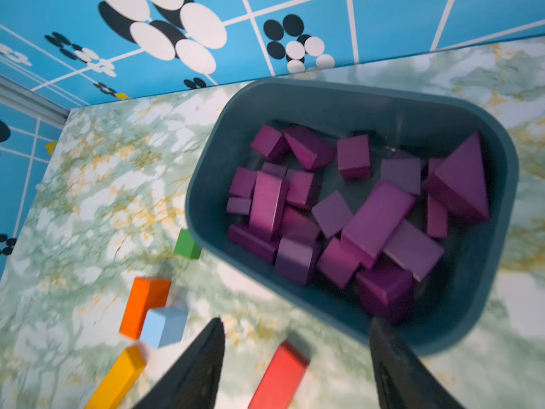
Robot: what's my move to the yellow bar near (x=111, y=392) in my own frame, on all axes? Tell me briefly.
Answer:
Head 8.0 in left, 8.2 in down and 3.0 in forward.
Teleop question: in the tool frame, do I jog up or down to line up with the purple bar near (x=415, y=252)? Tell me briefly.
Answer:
The gripper should go down.
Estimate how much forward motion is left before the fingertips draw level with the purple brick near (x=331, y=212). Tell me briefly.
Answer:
I'd say 4.4 in.
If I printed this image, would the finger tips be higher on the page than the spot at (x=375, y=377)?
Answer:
Yes.
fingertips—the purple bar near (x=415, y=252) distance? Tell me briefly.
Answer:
About 4.7 in straight-line.
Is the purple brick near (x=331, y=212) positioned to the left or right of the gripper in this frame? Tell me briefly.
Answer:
I'd say right.
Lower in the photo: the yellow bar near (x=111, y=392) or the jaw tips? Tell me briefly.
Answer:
In the photo, the yellow bar near (x=111, y=392) appears lower than the jaw tips.
